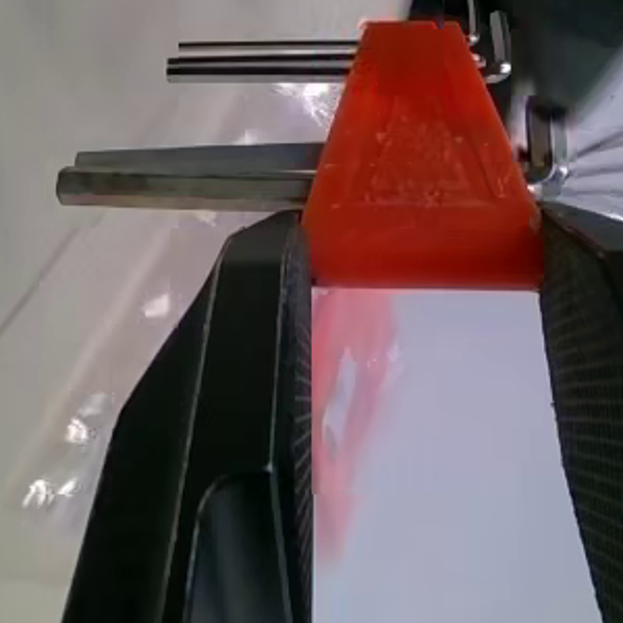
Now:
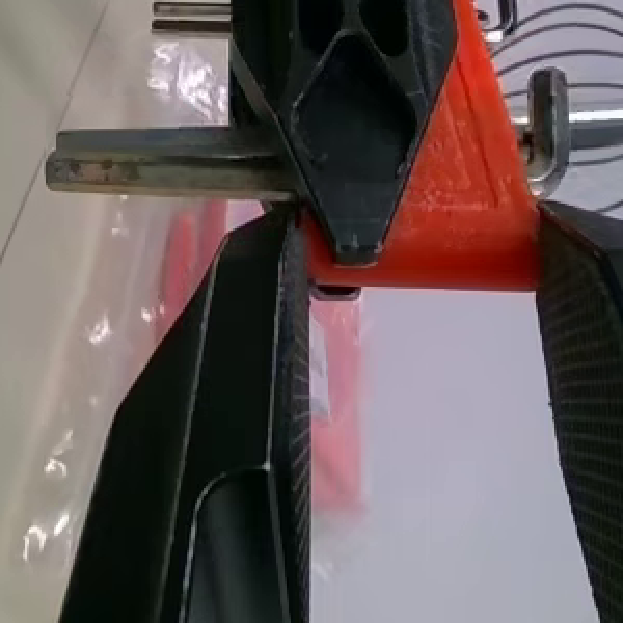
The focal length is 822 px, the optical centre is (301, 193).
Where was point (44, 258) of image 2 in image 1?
[126, 222]
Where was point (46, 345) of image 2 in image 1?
[103, 307]
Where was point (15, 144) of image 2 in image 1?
[134, 103]
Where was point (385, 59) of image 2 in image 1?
moved
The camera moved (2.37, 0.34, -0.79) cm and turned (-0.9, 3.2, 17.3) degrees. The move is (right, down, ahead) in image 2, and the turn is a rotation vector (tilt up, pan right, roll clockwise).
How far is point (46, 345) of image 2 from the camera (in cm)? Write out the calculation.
Match in image 1: (103, 307)
Lens distortion: small
Corrected for the turn = (103, 307) rotated by (0.9, -3.2, -17.3) degrees = (97, 357)
Shift in x = 97 - 46 = 51 px
Pixels from centre = 97 - 301 = -204 px
Depth = (focal length * move right - pixels from centre * move ahead) / shift = (822 * 2.37 - (-204) * (-0.79)) / 51 = (1948.14 - 161.16) / 51 = 1786.98 / 51 = 35.0 cm
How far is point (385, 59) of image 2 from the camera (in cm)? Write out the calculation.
Match in image 1: it moved, so can't triangulate
Estimated depth ~ 9.7 cm
